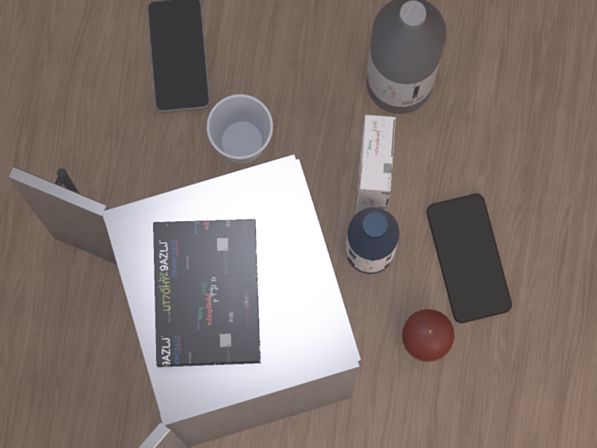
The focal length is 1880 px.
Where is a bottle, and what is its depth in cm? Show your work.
Location: (372, 240)
Endpoints: (347, 234), (395, 246)
Apparent size = sqrt((395 - 347)**2 + (246 - 234)**2) = 49 px
Physical size ~ 6.1 cm
Distance from the camera = focal length * physical size / apparent size = 1880 * 6.1 / 49 = 234.0 cm
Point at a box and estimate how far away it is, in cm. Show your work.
Location: (375, 162)
Endpoints: (359, 163), (392, 166)
Apparent size = sqrt((392 - 359)**2 + (166 - 163)**2) = 33 px
Physical size ~ 4.0 cm
Distance from the camera = focal length * physical size / apparent size = 1880 * 4.0 / 33 = 227.9 cm
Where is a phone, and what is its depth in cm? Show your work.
Location: (178, 55)
Endpoints: (151, 57), (206, 52)
Apparent size = sqrt((206 - 151)**2 + (57 - 52)**2) = 55 px
Physical size ~ 7.2 cm
Distance from the camera = focal length * physical size / apparent size = 1880 * 7.2 / 55 = 246.1 cm
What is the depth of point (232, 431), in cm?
234.8
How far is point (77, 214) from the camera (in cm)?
211.2
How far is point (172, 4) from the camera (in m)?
2.49
